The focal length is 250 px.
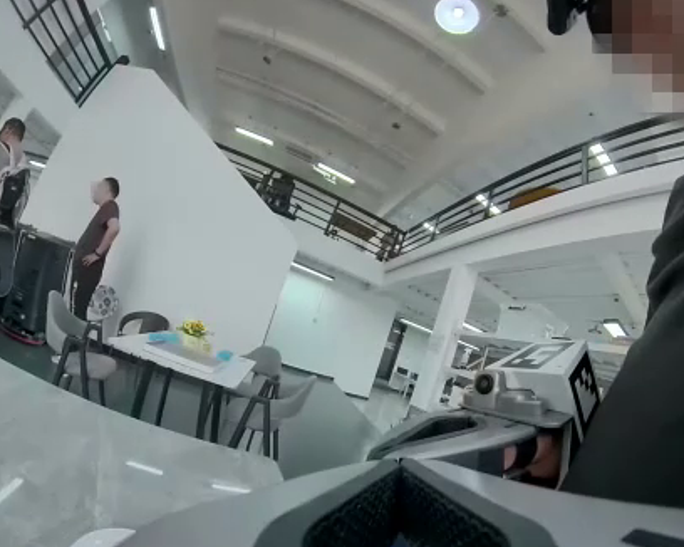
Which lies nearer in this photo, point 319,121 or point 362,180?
point 319,121

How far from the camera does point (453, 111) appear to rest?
447.9cm

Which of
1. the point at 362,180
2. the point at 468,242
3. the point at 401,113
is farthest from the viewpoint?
the point at 362,180

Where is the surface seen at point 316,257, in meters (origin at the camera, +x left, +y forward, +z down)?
(0.469, 4.694, -0.291)

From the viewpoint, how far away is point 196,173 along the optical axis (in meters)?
3.01

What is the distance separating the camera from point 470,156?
161.39 inches

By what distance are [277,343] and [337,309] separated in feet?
4.72

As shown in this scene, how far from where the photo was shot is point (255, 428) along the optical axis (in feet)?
4.44

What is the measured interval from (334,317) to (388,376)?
190.7 cm

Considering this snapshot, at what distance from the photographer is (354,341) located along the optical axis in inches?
212.68

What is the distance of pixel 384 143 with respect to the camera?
5.97 m

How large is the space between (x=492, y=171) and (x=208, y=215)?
4.82m

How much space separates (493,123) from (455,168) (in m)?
1.10

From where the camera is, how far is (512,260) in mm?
2023

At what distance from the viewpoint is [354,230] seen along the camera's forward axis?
17.526ft

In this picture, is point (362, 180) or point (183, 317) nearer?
point (183, 317)

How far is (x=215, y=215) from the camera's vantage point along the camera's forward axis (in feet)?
9.91

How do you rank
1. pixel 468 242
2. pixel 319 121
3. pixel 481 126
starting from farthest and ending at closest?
1. pixel 319 121
2. pixel 481 126
3. pixel 468 242

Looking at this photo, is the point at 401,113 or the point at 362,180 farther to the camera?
the point at 362,180

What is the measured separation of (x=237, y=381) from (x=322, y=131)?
6596 millimetres

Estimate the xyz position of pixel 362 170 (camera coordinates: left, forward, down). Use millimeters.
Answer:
(-513, 7080, -2882)

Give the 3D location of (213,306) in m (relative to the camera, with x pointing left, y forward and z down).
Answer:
(1.483, 2.852, 0.325)

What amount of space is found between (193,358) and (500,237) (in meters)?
2.60
